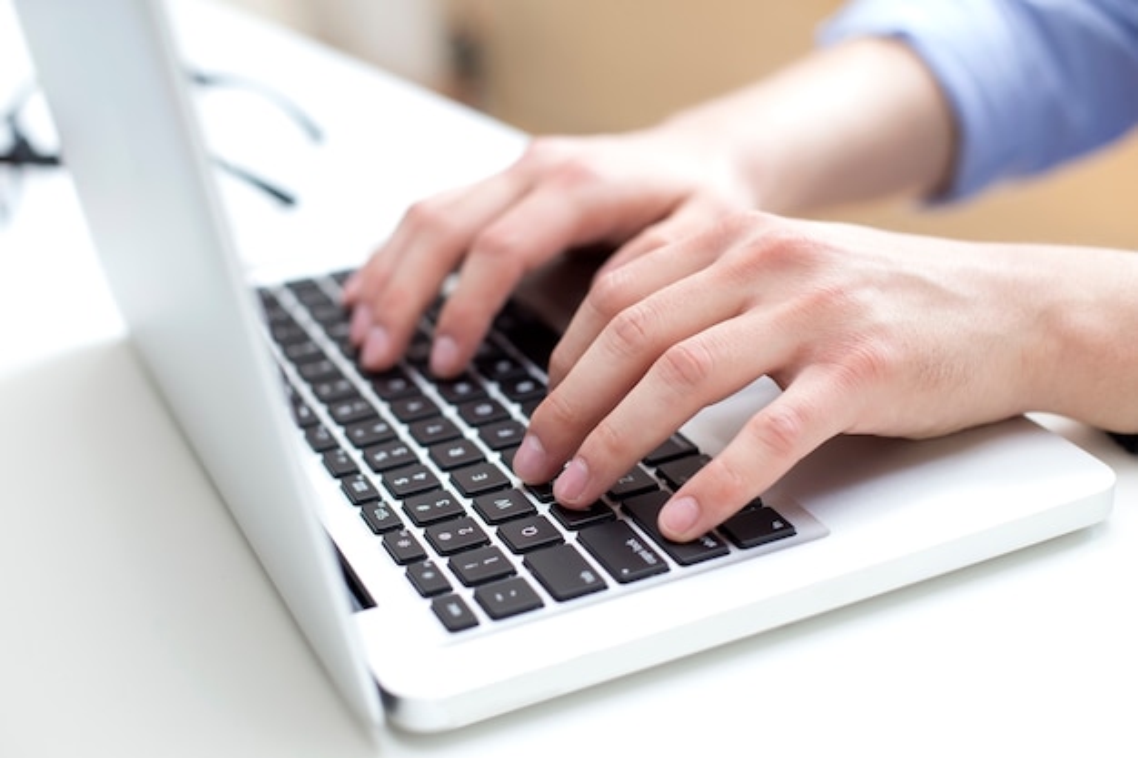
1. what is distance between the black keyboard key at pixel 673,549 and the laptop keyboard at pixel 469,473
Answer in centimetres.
Best guess: 8.5 centimetres.
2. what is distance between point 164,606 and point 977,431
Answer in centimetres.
Best guess: 26.3 centimetres.
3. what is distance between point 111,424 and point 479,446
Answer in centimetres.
Best guess: 14.2 centimetres.
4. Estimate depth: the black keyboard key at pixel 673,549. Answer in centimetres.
I'd say 57.7 centimetres.
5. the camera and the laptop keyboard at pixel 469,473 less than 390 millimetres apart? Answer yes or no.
no
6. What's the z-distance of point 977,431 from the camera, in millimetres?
631 millimetres or so.
